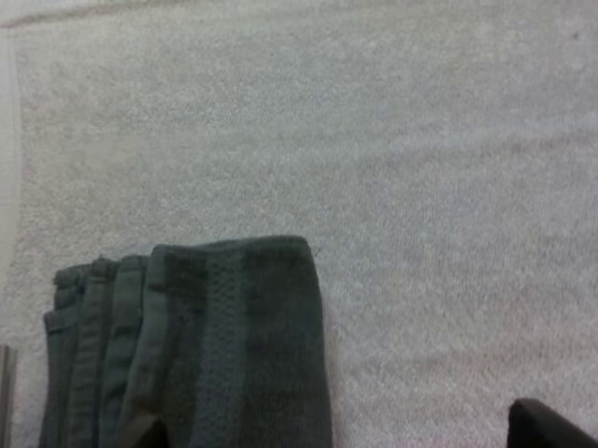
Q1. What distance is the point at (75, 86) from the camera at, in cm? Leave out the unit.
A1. 34.0

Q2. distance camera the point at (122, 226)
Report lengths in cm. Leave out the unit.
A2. 32.0

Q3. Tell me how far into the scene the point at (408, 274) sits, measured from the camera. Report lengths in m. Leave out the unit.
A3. 0.320

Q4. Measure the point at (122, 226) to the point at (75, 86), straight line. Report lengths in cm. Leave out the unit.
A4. 9.2

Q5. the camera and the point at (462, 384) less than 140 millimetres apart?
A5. nope

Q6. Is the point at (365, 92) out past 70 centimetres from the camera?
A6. nope

